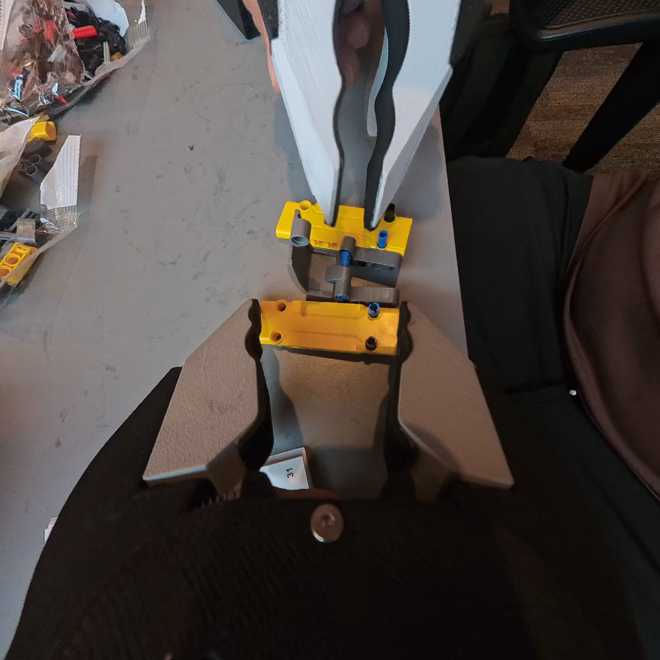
Question: please estimate depth for the yellow panel at (x=327, y=328)
I need it in meters. Reply in plain English.
Answer: Somewhere near 0.137 m.

Question: Okay, the surface at (x=22, y=238) versus the blue pin at (x=344, y=257): which one's closer to the camera? Reply in plain English.
Answer: Closer: the blue pin at (x=344, y=257)

Question: Need to know the nearer one: the surface at (x=161, y=12) or the surface at (x=371, y=6). Reply in plain English.
Answer: the surface at (x=371, y=6)

Question: please estimate depth for the surface at (x=414, y=574)
I need it in meters. Reply in plain English.
Answer: Estimated at 0.044 m.

